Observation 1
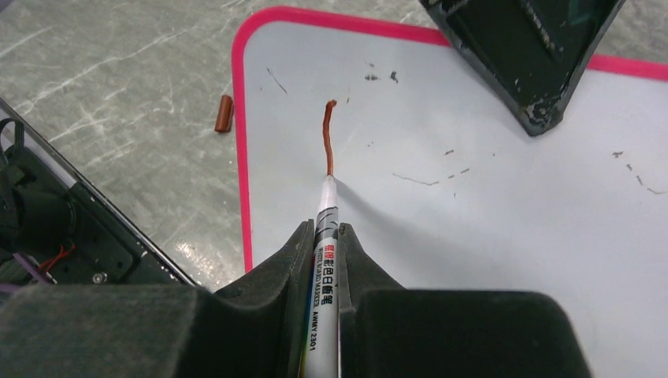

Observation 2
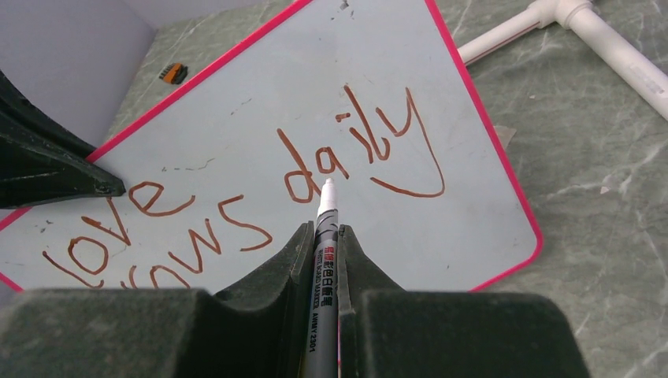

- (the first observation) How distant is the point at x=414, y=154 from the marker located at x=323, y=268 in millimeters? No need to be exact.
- approximately 87 millimeters
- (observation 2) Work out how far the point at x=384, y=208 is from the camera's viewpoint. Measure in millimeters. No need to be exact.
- approximately 291 millimeters
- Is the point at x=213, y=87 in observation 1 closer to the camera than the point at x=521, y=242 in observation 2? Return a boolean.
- false
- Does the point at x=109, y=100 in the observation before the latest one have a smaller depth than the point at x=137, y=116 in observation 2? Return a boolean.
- true
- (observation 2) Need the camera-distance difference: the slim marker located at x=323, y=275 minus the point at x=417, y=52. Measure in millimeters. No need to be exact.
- approximately -136 millimeters
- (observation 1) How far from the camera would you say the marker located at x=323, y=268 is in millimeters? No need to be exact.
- approximately 109 millimeters
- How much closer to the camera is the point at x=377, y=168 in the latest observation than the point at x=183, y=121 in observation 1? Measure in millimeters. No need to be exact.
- 108 millimeters
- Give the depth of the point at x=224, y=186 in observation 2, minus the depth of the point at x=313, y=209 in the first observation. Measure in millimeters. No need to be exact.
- 76 millimeters
